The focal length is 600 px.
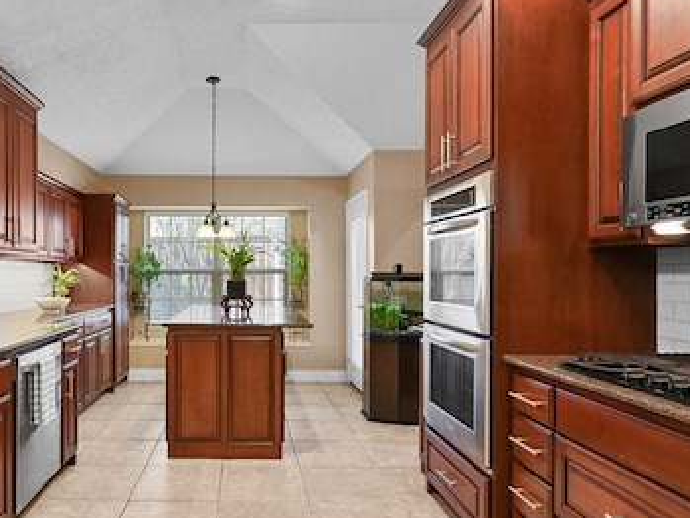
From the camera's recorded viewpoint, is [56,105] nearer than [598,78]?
No

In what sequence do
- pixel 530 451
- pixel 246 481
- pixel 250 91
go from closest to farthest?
1. pixel 530 451
2. pixel 246 481
3. pixel 250 91

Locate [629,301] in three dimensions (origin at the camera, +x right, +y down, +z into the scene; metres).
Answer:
(1.20, 0.19, 2.88)

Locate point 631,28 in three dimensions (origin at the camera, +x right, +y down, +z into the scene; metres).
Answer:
(1.03, -0.85, 2.48)

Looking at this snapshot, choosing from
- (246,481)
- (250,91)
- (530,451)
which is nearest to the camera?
(530,451)

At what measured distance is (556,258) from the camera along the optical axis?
2.79m

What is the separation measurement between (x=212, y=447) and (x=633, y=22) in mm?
3355

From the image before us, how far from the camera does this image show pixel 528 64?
279cm

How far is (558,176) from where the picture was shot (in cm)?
280

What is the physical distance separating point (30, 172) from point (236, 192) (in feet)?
11.7

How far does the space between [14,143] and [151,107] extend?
2434mm

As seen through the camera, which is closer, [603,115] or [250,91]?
[603,115]

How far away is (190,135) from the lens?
670cm

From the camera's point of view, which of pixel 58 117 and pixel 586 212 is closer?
pixel 586 212

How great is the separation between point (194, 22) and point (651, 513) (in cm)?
408

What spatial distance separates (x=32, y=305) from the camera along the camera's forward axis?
5530mm

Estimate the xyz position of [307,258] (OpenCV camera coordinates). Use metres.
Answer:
(-0.51, -0.01, 7.54)

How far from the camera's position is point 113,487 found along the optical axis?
3.44 meters

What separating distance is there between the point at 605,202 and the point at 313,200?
508cm

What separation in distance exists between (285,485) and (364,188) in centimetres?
358

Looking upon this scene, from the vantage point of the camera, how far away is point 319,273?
7.46 meters

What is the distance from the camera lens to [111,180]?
7.17 m

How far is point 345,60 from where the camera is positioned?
4.84 m
